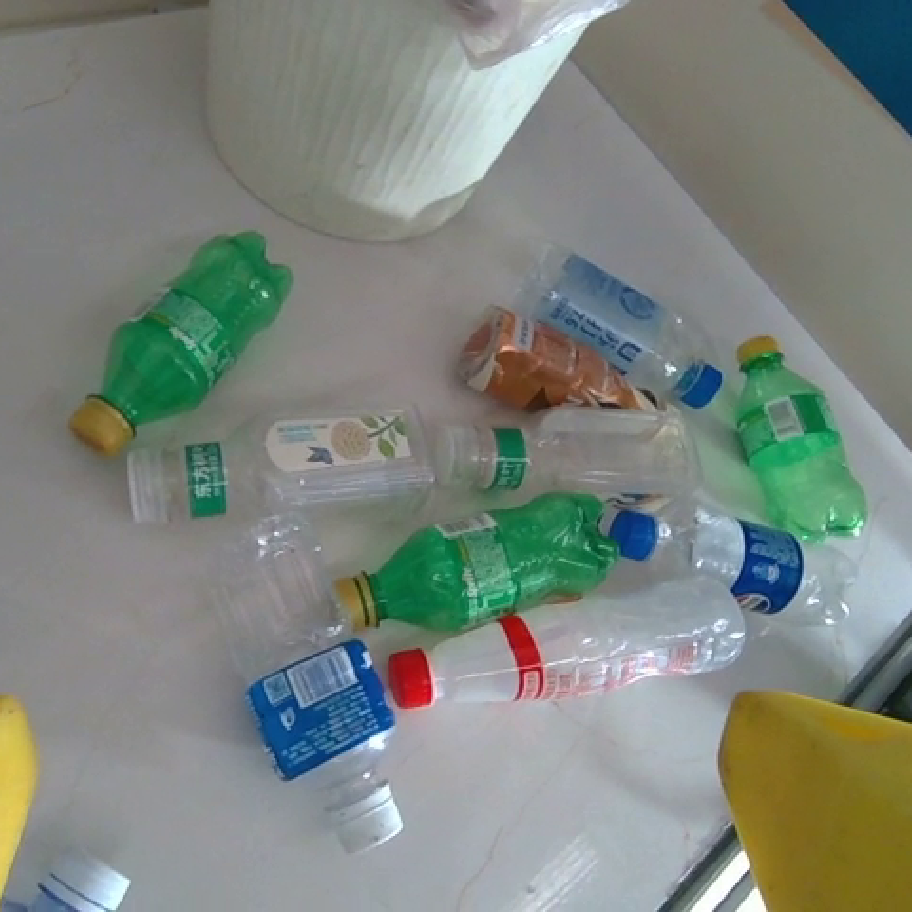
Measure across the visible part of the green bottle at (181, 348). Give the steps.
Physical span ≈ 5.4 cm
Edge pixels: (143, 310), (216, 383)
Span in the image = sqrt((216 - 143)^2 + (383 - 310)^2) = 103 px
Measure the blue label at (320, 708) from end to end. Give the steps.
Physical span ≈ 6.0 cm
Edge pixels: (263, 735), (380, 681)
Span in the image = sqrt((380 - 263)^2 + (735 - 681)^2) = 129 px
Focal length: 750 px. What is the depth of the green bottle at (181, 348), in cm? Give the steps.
Distance from the camera = focal length * physical span / span in the image = 750 * 5.4 / 103 = 39.3 cm
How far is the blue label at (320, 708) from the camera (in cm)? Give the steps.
Distance from the camera = focal length * physical span / span in the image = 750 * 6.0 / 129 = 34.9 cm
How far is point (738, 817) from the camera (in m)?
0.091
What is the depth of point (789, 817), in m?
0.080
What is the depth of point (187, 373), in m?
0.404
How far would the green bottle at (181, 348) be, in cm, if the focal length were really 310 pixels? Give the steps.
Distance from the camera = focal length * physical span / span in the image = 310 * 5.4 / 103 = 16.3 cm
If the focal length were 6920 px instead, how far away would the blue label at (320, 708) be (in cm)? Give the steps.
Distance from the camera = focal length * physical span / span in the image = 6920 * 6.0 / 129 = 321.9 cm
